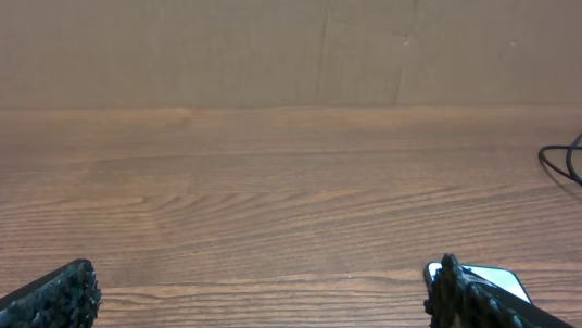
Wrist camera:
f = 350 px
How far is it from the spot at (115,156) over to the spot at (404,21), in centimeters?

about 48.6 cm

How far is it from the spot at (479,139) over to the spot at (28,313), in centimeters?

about 59.4 cm

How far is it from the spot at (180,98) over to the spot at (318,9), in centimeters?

about 26.5 cm

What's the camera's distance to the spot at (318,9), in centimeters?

about 54.3 cm

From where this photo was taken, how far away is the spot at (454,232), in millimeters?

about 368 mm

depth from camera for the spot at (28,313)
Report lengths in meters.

about 0.068 m

